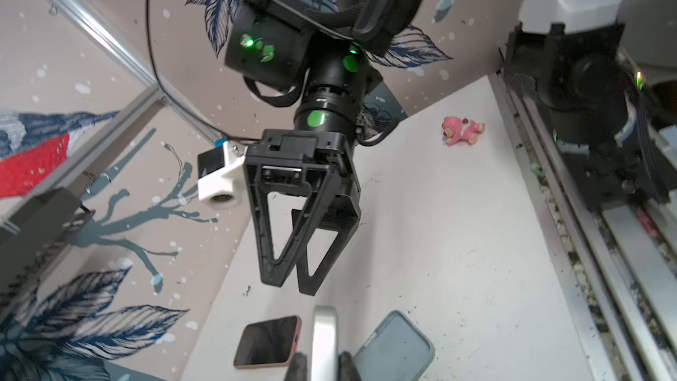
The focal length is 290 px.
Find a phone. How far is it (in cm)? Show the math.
Location: (269, 338)
Endpoints: (266, 321), (268, 366)
Apparent size = √((268 - 266)² + (366 - 321)²) = 45 px
True size ≈ 7.4 cm
Depth = focal length × true size / apparent size = 290 × 7.4 / 45 = 47.7 cm
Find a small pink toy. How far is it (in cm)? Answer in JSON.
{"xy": [461, 129], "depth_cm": 47.0}
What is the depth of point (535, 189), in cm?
36.3
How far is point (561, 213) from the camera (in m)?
0.336
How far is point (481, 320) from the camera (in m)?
0.310
